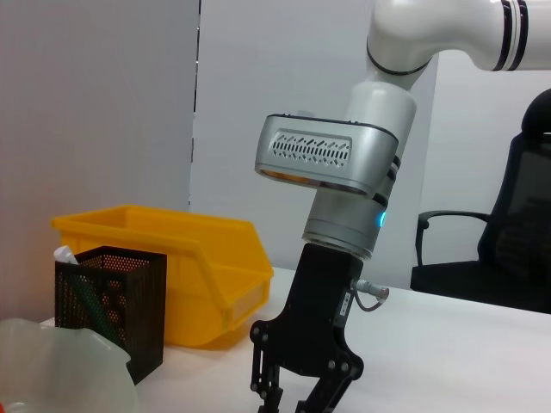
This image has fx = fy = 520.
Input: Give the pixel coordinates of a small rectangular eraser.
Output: small rectangular eraser not visible
Input: How far does the surface at (369, 374) lie from the point of view of this shot?
Output: approx. 52.4 cm
Input: the depth at the yellow bin near (199, 259)?
Output: approx. 51.7 cm
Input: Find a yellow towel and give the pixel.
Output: not in this picture
